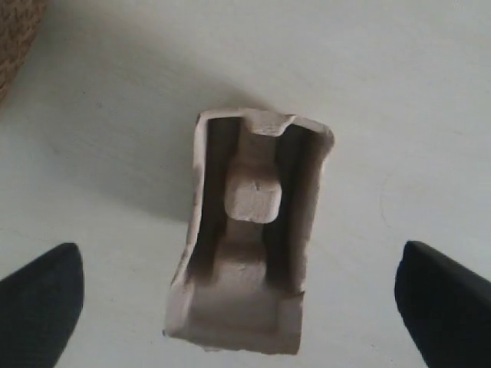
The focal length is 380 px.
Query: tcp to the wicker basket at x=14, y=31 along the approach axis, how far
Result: The wicker basket at x=14, y=31: 0.076 m.
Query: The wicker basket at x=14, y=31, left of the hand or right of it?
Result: left
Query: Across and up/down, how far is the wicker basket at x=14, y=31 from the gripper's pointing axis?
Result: It's 0.099 m left and 0.070 m up.
